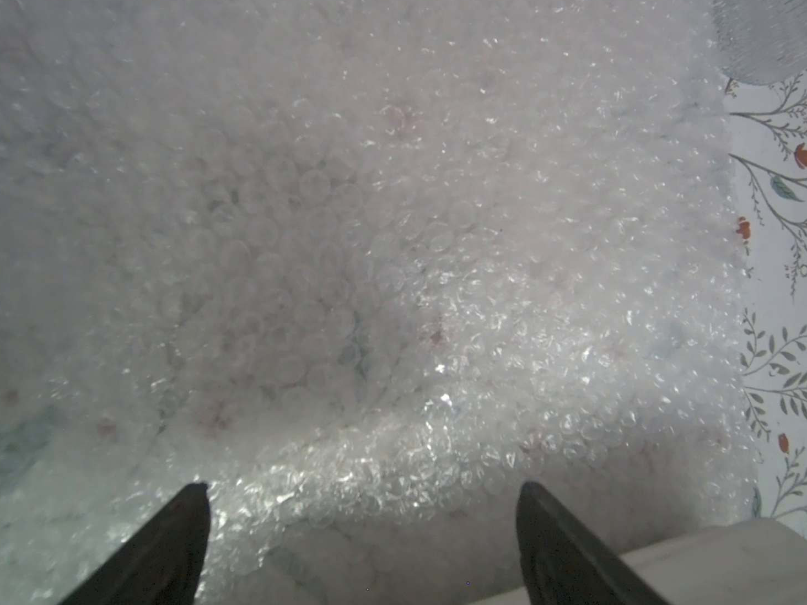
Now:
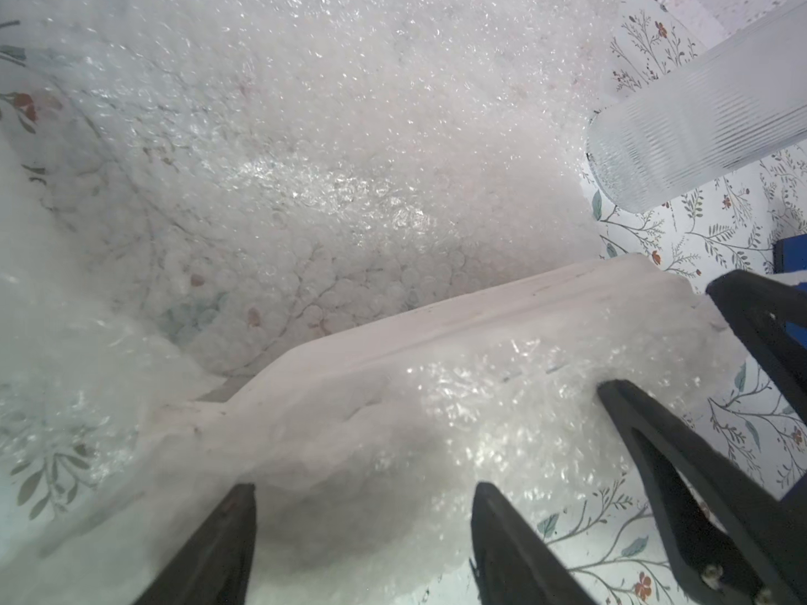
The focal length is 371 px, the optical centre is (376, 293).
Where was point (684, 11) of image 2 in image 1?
out of view
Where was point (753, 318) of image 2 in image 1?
moved
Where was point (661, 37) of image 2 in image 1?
out of view
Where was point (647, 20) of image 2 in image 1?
out of view
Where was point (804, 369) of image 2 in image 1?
moved
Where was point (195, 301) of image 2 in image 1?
[4, 437]
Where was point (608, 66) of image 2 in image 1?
out of view
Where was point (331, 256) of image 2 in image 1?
[198, 316]
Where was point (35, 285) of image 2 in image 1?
out of view
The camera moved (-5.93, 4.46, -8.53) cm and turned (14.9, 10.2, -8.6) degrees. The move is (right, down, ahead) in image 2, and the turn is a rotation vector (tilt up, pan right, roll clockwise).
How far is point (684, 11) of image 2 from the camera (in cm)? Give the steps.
Match in image 1: out of view, so can't triangulate
Depth by eye ≈ 38.9 cm
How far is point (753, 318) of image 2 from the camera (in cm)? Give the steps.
Match in image 1: it moved, so can't triangulate
Depth by eye ≈ 14.1 cm
